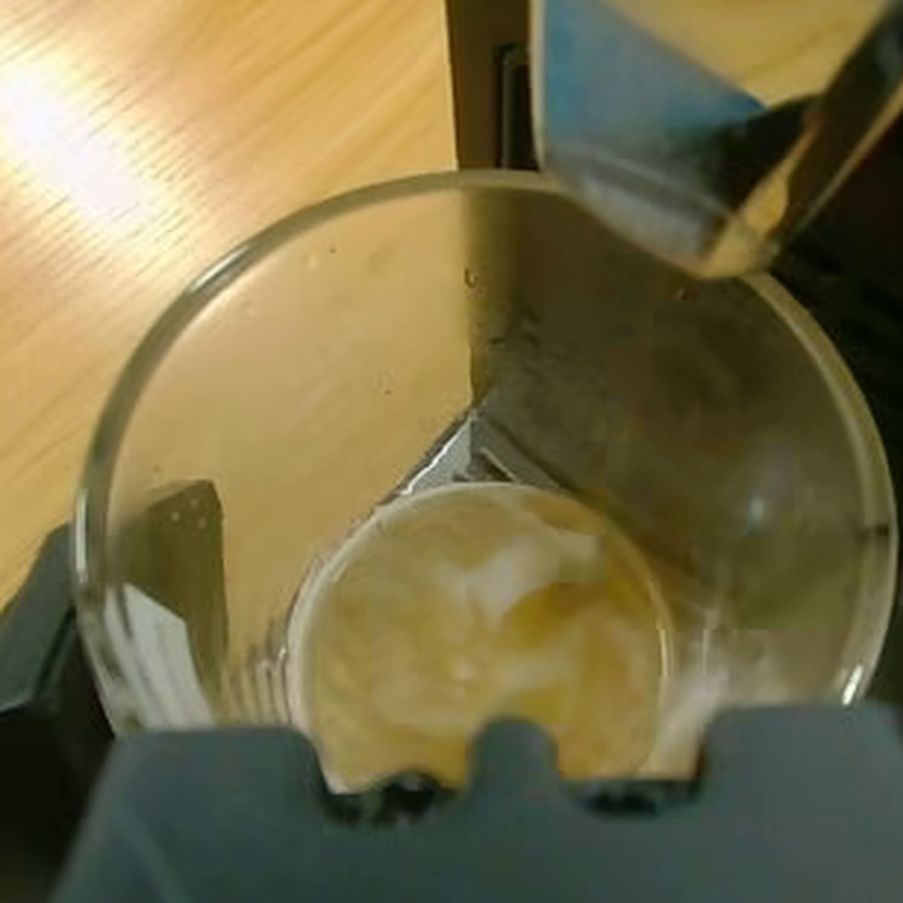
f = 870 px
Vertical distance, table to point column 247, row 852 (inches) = 5
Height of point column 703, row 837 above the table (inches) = 5
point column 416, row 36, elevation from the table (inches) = 0
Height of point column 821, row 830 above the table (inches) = 5
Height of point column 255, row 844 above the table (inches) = 5
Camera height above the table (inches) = 7
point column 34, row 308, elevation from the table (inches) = 0
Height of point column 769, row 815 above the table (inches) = 5
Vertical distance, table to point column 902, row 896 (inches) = 5
